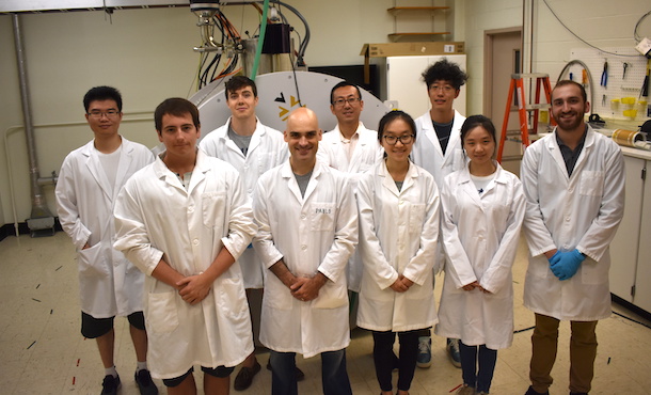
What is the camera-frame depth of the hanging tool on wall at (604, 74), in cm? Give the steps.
Edges: (606, 60), (603, 87)
Physical size across the view ≈ 19.5 cm
Size in the image = sqrt((606 - 603)^2 + (87 - 60)^2) = 27 px
Focal length ≈ 540 px
Distance = focal length * physical size / size in the image = 540 * 19.5 / 27 = 390.0 cm
